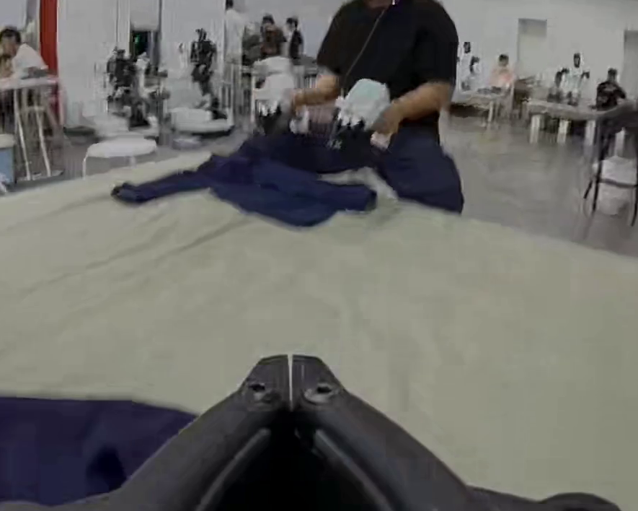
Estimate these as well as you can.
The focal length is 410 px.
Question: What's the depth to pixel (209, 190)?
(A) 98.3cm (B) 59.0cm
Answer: A

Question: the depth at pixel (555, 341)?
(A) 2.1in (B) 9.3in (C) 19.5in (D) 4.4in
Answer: C

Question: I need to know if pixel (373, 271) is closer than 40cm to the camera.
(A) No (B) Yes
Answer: A

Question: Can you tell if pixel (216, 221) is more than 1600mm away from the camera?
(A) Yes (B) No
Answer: B

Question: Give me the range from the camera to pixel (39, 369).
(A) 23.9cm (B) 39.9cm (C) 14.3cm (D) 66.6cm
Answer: B

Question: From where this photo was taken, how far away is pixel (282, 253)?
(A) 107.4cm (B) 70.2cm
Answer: B

